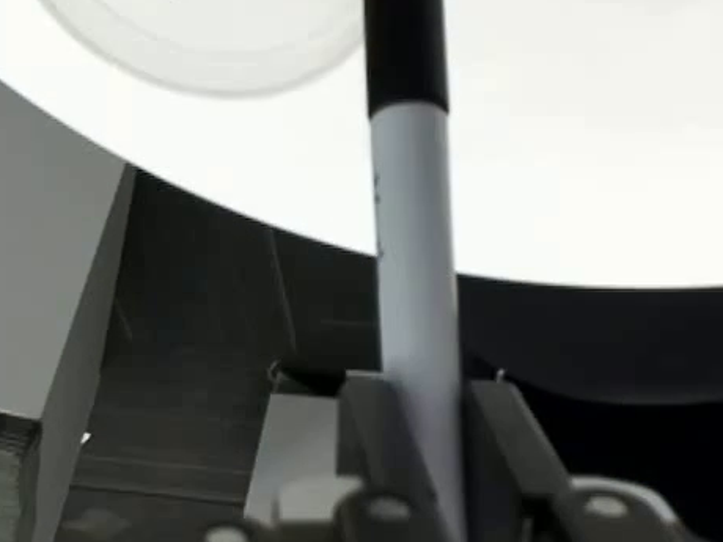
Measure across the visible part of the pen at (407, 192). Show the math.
Physical span ≈ 1.1 cm
Endpoints: (375, 195), (450, 190)
Span in the image = √((450 - 375)² + (195 - 190)²) = 75 px
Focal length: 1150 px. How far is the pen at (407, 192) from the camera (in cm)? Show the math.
Distance = focal length × physical span / span in the image = 1150 × 1.1 / 75 = 16.9 cm
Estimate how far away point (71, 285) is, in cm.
129.8
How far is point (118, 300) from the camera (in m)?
1.87
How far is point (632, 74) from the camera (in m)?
0.42
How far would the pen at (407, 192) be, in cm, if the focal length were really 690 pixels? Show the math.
Distance = focal length × physical span / span in the image = 690 × 1.1 / 75 = 10.1 cm
